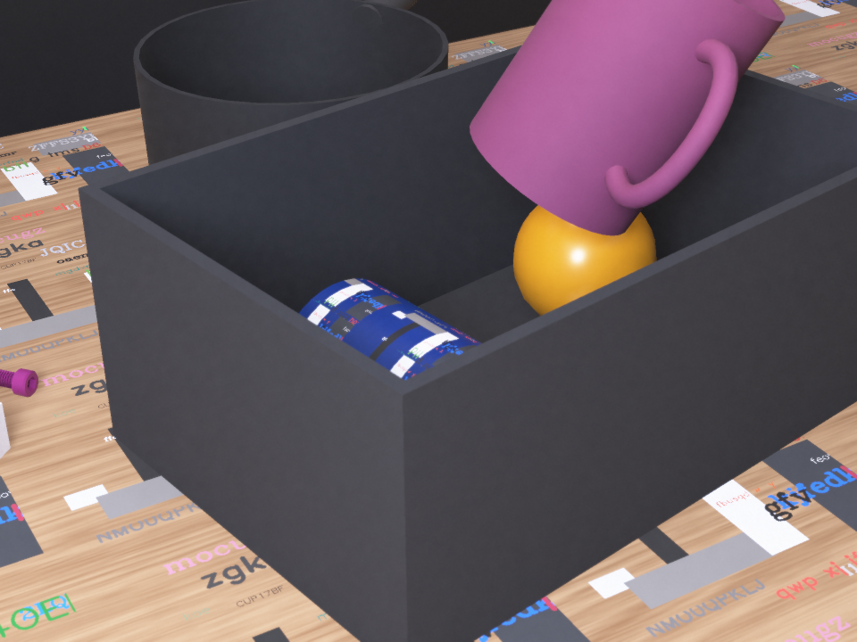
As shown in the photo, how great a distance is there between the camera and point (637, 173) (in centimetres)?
61.5

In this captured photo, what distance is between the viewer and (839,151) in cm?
65.3

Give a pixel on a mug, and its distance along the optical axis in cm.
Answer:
[618,101], 59.5 cm

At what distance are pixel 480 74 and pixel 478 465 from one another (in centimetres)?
26.7

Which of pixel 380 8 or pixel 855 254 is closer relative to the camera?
pixel 855 254

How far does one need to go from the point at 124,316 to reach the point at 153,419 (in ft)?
0.149

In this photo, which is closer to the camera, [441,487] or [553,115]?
[441,487]

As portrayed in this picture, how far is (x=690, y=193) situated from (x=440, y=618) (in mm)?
308

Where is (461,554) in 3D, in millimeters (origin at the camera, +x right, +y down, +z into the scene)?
(11, 80, 500)

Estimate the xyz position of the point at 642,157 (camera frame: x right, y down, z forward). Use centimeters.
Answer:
(9.0, -6.9, 61.0)

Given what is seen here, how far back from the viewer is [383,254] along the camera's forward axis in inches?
27.52

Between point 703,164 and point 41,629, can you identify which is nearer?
point 41,629

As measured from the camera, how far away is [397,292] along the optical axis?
0.716m

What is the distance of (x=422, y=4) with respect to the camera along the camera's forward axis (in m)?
1.369

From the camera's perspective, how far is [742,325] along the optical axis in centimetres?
56.6

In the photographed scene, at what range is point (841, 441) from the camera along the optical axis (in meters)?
0.631

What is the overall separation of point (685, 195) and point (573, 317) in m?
0.264

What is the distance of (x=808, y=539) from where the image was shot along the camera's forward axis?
57.4 centimetres
